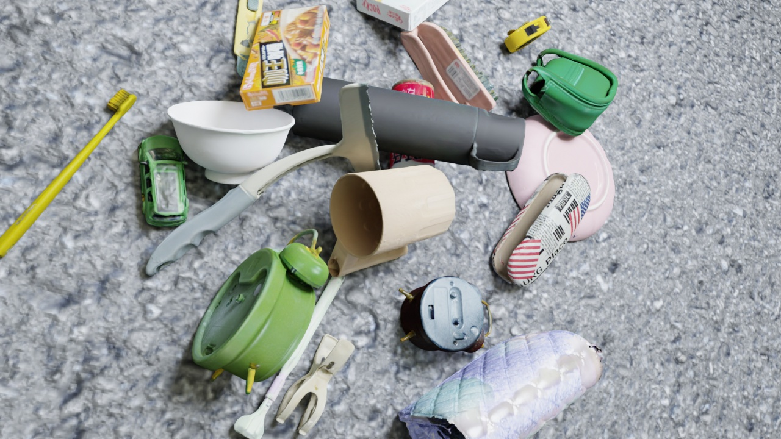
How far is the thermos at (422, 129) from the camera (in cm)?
59.6
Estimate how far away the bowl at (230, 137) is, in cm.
55.0
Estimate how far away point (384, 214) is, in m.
0.542
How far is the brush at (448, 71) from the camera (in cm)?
71.5
